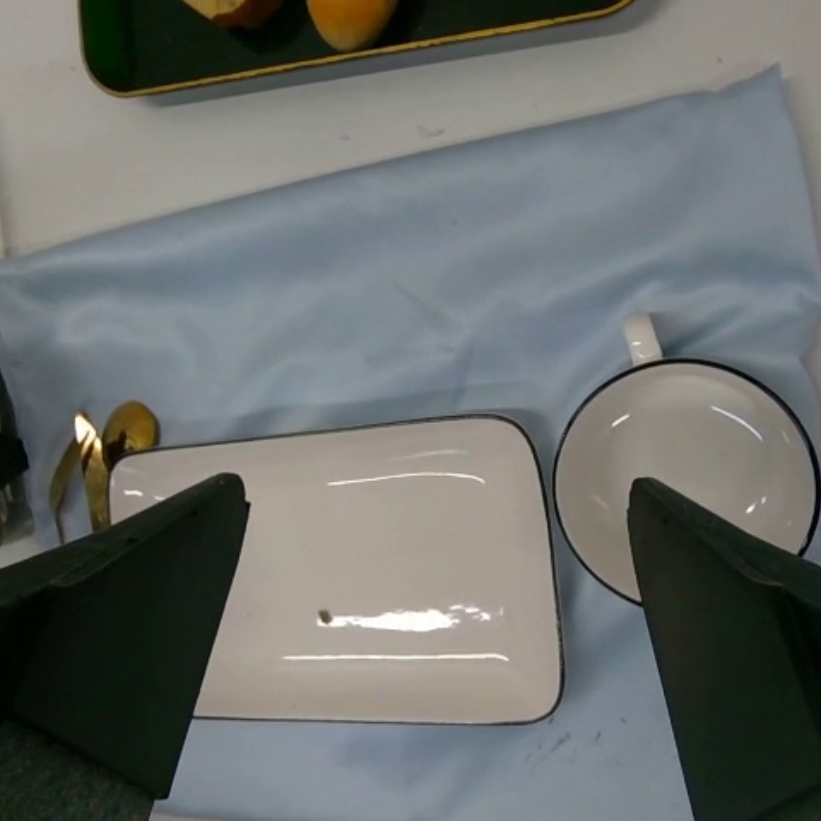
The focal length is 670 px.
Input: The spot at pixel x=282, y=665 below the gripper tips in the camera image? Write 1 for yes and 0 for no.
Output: 1.
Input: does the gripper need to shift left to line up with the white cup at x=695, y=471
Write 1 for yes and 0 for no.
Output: 0
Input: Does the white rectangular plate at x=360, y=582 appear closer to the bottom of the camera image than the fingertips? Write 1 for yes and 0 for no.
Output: 1.
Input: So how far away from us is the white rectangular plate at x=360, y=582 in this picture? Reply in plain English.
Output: Approximately 36.0 cm.
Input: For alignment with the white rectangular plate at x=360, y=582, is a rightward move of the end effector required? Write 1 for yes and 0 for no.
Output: 0
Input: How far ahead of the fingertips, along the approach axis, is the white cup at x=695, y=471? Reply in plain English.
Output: Approx. 9.4 cm.
